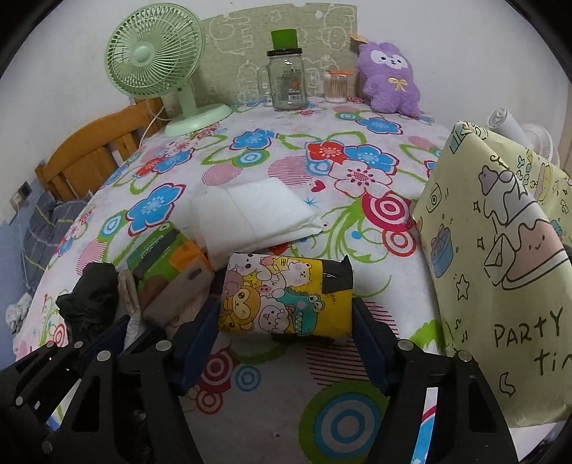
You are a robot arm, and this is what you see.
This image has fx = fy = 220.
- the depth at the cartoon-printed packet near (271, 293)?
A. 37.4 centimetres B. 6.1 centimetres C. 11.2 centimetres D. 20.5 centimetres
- C
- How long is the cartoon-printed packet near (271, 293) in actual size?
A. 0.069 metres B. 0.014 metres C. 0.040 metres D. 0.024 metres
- A
